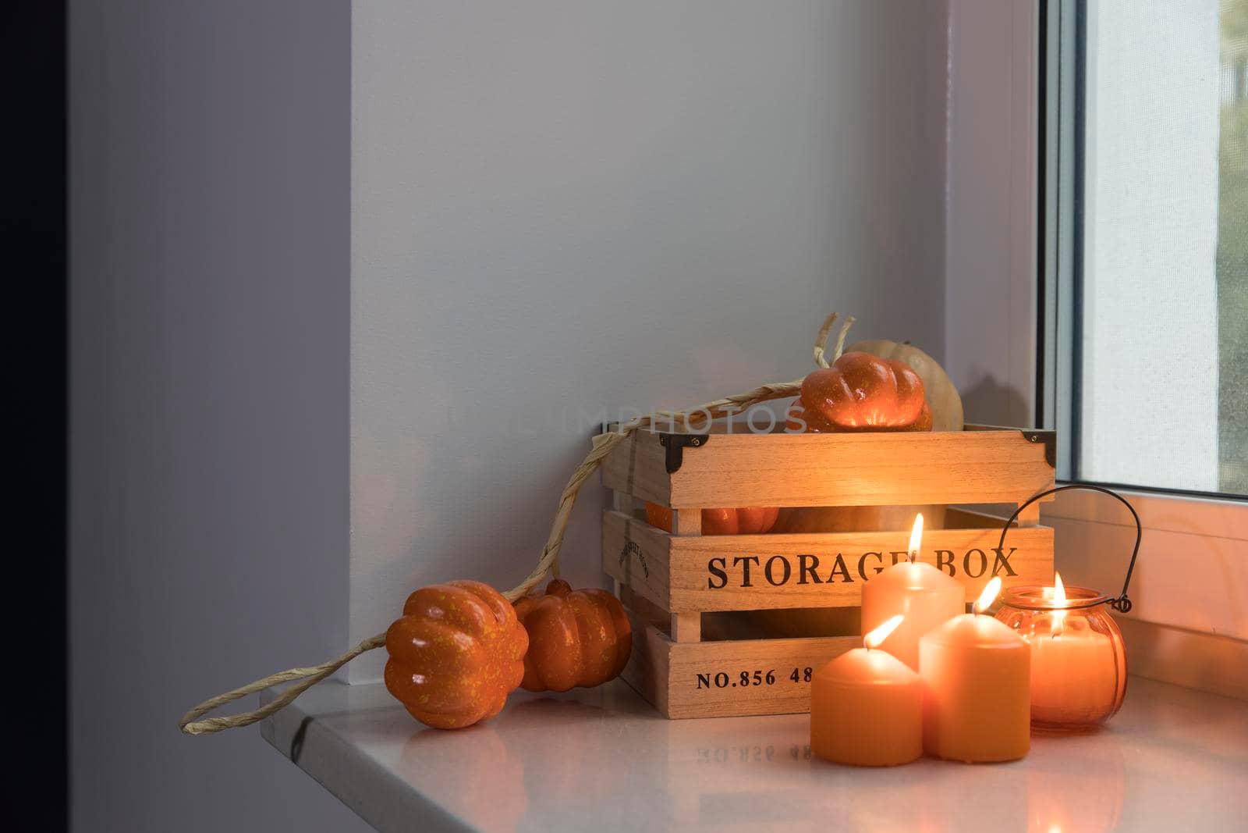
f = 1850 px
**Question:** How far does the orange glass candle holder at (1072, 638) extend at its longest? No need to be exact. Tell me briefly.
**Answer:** About 134 millimetres, I think.

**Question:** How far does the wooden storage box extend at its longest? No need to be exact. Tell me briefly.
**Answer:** About 259 millimetres, I think.

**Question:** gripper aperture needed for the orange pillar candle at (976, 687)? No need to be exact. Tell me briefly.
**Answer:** About 55 millimetres.

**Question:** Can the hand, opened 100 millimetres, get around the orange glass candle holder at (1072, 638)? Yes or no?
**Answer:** Yes.

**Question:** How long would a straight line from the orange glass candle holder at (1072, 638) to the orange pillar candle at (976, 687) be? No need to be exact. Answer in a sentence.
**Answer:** The distance is about 84 millimetres.

